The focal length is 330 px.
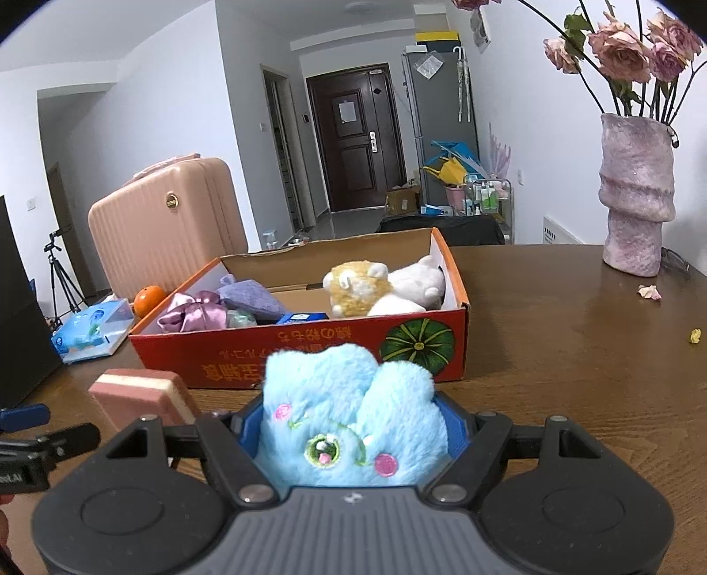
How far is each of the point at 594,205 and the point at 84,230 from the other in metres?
4.748

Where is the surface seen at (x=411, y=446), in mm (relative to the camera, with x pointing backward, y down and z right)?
(-105, 43, 19)

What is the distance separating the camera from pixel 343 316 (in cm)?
27.7

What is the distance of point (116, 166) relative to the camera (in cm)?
251.2

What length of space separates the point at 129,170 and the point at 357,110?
303.7cm

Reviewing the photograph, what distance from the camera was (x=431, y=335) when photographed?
9.35 inches

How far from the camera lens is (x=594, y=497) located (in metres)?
0.045

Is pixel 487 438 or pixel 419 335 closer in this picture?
pixel 487 438

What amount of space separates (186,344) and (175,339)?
1.2 cm

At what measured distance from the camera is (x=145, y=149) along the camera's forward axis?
239.5 cm

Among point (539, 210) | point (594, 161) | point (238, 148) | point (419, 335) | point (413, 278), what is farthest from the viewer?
point (238, 148)

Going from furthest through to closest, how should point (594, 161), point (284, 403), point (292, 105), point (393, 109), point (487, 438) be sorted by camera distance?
point (393, 109)
point (292, 105)
point (594, 161)
point (284, 403)
point (487, 438)

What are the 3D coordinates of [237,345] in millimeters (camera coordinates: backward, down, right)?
(-262, 22, -97)

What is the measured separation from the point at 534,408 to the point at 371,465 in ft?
0.579

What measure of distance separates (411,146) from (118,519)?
477.6 centimetres

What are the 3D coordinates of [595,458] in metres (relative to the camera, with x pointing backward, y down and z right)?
(-0.062, 0.036, 0.062)

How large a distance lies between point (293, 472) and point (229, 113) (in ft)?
9.516

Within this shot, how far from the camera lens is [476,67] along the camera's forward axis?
5.943 feet

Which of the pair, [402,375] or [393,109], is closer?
[402,375]

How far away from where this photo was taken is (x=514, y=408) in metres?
0.224

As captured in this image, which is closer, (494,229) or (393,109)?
(494,229)

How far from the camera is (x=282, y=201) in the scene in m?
3.266

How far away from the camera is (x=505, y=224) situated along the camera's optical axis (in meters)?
1.781
